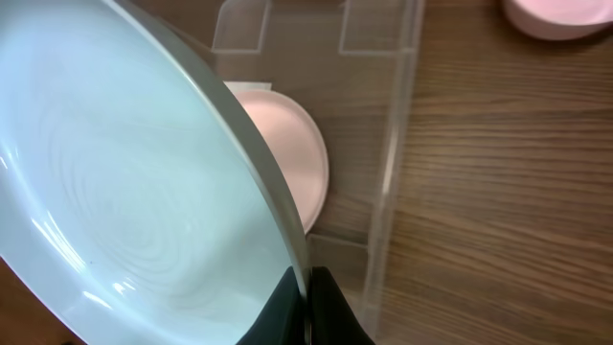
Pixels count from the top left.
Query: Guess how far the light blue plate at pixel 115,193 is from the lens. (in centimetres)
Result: Approx. 15.2 cm.
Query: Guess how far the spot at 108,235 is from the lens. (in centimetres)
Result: Approx. 16.8 cm.
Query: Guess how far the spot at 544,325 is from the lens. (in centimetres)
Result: Approx. 26.3 cm.
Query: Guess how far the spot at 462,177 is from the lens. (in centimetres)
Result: Approx. 29.9 cm.
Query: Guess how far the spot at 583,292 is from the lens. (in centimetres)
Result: Approx. 25.8 cm.
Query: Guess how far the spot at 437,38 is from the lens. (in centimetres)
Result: Approx. 32.4 cm.
